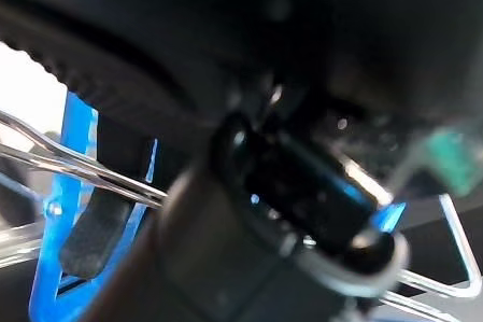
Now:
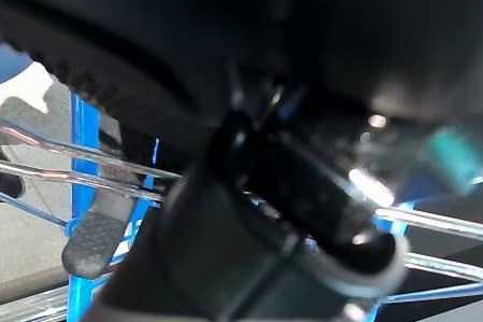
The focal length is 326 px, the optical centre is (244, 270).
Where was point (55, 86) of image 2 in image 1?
out of view
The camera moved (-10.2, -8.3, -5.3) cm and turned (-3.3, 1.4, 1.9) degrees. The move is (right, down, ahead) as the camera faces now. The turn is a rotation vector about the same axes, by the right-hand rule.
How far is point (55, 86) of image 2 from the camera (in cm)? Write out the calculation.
Same point in image 1: out of view, so can't triangulate
Estimated depth ≈ 46.4 cm
